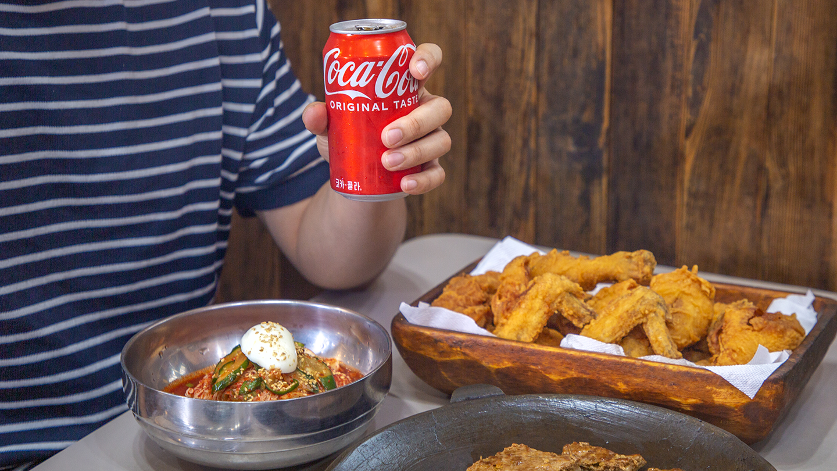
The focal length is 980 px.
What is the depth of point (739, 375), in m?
0.580
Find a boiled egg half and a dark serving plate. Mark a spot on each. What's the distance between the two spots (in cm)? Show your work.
Boiled egg half: pixel (269, 347), depth ≈ 60.7 cm
Dark serving plate: pixel (546, 431), depth ≈ 58.4 cm
Offset in the image plane ≈ 17.4 cm
Depth offset = 60.7 - 58.4 = 2.3 cm
Total distance = √(offset in the image plane² + depth offset²) = √(17.4² + 2.3²) = 17.6 cm
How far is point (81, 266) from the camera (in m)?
0.794
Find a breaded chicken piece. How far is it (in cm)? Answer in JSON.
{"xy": [595, 267], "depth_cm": 74.7}
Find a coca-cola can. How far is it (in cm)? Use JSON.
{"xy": [366, 103], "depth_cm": 59.9}
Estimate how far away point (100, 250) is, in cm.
80.7
